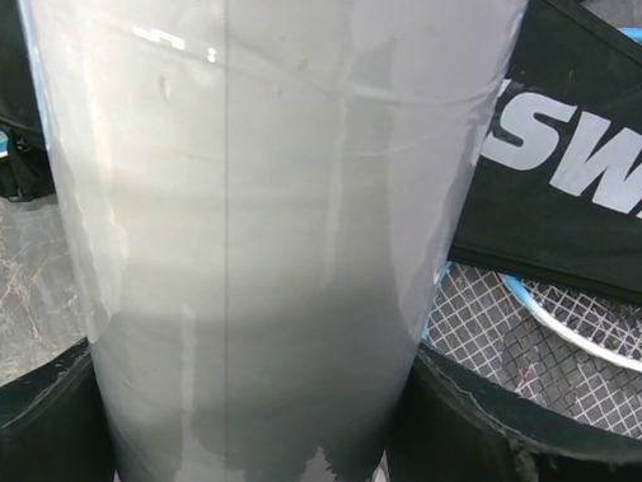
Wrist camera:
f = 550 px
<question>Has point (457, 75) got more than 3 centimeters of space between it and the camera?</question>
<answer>Yes.</answer>
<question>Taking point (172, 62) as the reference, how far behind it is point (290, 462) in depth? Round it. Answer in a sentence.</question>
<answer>Subtracting the depth of point (172, 62) from that of point (290, 462) gives 4 centimeters.</answer>
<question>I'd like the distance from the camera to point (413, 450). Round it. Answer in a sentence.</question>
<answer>Point (413, 450) appears at a camera distance of 11 centimeters.</answer>
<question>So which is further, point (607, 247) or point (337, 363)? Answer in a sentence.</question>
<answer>Of point (607, 247) and point (337, 363), the one sitting further away is point (607, 247).</answer>
